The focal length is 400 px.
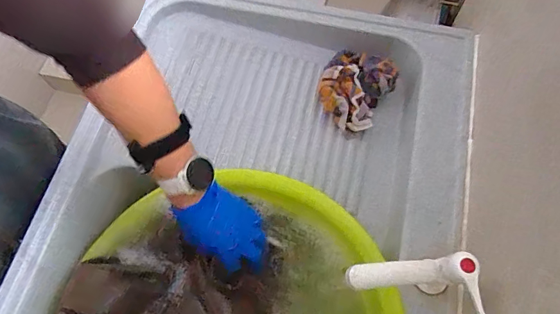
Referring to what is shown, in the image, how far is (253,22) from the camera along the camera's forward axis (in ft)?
2.241

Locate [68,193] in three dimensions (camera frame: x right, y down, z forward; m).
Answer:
(-0.297, 0.051, 0.561)

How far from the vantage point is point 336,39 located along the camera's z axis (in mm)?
669

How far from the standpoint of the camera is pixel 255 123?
654 millimetres

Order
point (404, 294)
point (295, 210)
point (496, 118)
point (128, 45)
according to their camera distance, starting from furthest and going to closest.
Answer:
point (496, 118) → point (295, 210) → point (404, 294) → point (128, 45)

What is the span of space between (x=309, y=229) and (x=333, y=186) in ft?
0.299

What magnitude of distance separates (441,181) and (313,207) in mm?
182

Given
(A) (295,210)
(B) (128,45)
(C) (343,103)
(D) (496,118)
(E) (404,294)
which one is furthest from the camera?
(D) (496,118)

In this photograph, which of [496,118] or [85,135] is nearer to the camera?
[85,135]

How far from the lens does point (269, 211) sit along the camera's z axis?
575 mm

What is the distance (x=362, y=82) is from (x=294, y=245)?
281mm

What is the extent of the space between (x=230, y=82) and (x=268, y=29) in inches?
4.55

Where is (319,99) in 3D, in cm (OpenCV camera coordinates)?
(6.3, -9.2, 63.9)

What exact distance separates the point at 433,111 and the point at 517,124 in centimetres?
17.7

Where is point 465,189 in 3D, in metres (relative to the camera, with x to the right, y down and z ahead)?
(0.254, 0.044, 0.547)

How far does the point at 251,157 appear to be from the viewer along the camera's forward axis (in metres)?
0.641

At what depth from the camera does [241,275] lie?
1.819 ft

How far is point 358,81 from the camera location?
64.3cm

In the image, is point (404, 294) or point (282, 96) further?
point (282, 96)

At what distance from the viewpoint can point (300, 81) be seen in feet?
2.139

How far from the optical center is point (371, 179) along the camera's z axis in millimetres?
597

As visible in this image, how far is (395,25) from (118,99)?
0.459 metres

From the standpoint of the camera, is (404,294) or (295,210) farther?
(295,210)
